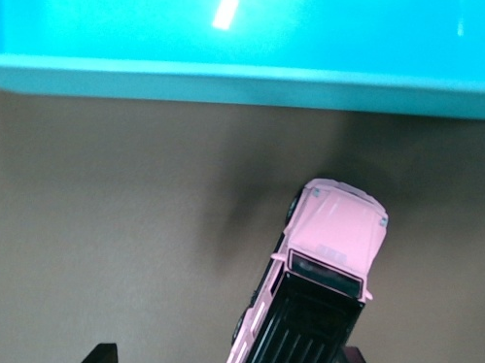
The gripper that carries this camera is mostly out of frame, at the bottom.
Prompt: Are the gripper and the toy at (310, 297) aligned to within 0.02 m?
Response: Nope.

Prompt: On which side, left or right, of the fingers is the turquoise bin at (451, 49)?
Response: Right.

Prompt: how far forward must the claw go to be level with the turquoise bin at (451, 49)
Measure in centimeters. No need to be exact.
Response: 6 cm.

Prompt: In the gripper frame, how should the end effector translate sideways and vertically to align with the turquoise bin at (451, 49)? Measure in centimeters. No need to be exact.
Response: Right by 12 cm, up by 15 cm.

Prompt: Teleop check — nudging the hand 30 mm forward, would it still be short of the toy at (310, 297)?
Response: Nope.

